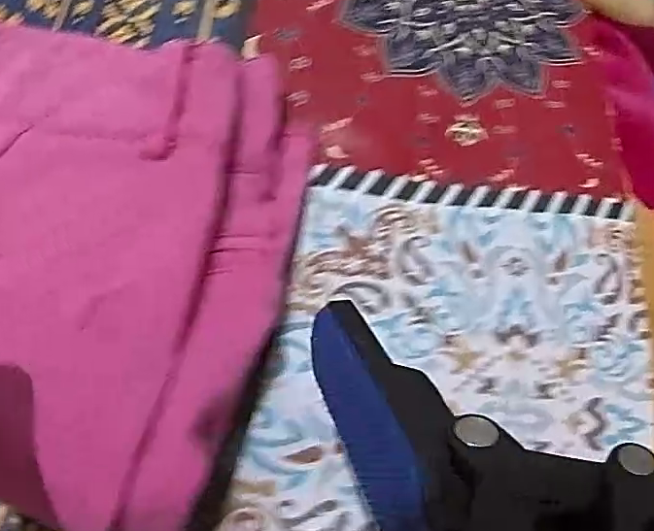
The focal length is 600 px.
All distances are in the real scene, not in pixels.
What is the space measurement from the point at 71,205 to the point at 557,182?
17.0 centimetres

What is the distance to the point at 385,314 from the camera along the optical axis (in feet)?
0.607

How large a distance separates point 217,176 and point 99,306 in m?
0.051

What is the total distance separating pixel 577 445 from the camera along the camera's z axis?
161 millimetres

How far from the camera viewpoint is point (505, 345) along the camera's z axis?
17.9 centimetres

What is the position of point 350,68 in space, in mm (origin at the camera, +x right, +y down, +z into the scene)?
(11, -76, 230)

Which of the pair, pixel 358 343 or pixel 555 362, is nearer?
pixel 358 343

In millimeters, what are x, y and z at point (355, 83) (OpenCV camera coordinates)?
(13, -69, 227)

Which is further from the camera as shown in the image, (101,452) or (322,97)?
(322,97)

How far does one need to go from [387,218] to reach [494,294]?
0.045 m

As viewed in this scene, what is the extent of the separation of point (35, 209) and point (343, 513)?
4.96 inches

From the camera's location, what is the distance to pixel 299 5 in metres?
0.236

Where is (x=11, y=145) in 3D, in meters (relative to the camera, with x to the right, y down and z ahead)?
(-0.104, -0.039, 0.176)

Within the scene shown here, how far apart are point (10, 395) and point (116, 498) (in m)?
0.038

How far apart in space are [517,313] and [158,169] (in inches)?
4.77

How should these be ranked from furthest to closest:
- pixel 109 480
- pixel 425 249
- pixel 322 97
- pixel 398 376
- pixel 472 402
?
1. pixel 322 97
2. pixel 425 249
3. pixel 472 402
4. pixel 109 480
5. pixel 398 376

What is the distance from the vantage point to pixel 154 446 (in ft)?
0.463

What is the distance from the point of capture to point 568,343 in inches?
7.04

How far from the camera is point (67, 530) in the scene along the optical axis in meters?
0.125

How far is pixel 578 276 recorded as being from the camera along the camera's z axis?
19.3 cm

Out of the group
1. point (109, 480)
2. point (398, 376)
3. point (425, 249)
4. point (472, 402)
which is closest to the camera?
point (398, 376)

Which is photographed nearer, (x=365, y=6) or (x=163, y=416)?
(x=163, y=416)

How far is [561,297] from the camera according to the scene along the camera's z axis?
0.617 feet
